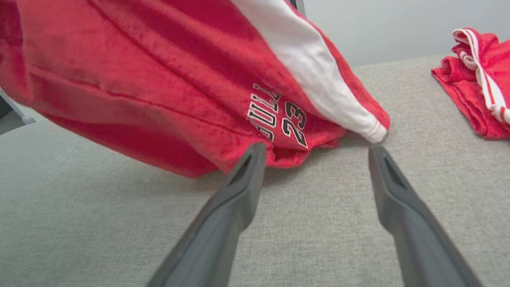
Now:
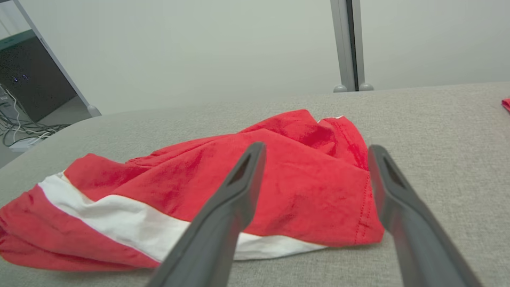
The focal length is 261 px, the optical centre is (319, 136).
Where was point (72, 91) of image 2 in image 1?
[6, 109]
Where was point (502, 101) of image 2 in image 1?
[431, 71]
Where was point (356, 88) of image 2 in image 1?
hidden
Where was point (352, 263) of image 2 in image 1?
[276, 235]
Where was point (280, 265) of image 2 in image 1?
hidden
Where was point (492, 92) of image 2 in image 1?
[425, 64]
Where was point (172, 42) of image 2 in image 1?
hidden
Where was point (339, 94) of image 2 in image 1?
hidden
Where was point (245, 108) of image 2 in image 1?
hidden
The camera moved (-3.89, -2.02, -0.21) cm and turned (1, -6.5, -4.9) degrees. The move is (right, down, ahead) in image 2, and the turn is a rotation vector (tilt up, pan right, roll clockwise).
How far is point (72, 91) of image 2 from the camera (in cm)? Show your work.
Same point in image 1: (6, 109)
Lens distortion: too large to triangulate
Depth ≈ 190.3 cm
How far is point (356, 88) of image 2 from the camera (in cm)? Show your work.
Same point in image 1: hidden, so can't triangulate
Depth ≈ 71.4 cm
